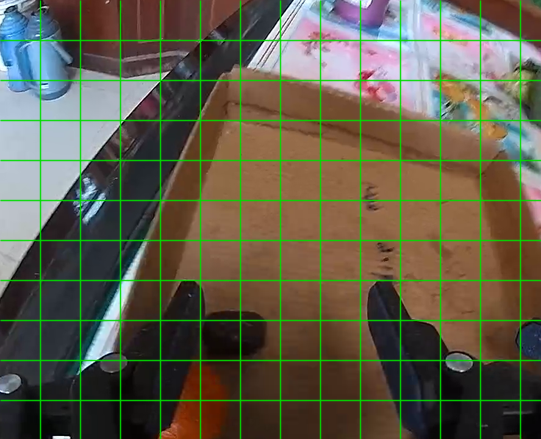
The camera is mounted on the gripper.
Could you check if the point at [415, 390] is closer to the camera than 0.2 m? yes
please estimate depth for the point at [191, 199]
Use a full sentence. The distance from the camera to the point at [191, 199] comes out to 0.192 m.
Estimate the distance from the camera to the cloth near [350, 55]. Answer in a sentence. The image puts the cloth near [350, 55] at a depth of 0.340 m.
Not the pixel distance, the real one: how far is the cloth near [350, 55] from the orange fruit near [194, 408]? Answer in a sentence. The direct distance between the cloth near [350, 55] and the orange fruit near [194, 408] works out to 0.336 m.
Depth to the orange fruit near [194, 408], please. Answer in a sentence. As far as I can tell, the orange fruit near [194, 408] is 0.114 m from the camera.
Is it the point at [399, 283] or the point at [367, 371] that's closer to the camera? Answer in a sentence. Between the point at [367, 371] and the point at [399, 283], the nearer to the camera turns out to be the point at [367, 371].
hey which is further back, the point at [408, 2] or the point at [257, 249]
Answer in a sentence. Comparing the point at [408, 2] with the point at [257, 249], the object at greater depth is the point at [408, 2].
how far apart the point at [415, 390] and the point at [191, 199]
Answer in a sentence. The real-world distance between the point at [415, 390] and the point at [191, 199] is approximately 0.147 m.
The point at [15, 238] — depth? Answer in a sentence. The distance from the camera to the point at [15, 238] is 0.941 m.
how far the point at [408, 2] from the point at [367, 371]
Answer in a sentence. The direct distance between the point at [408, 2] and the point at [367, 371] works out to 0.512 m.
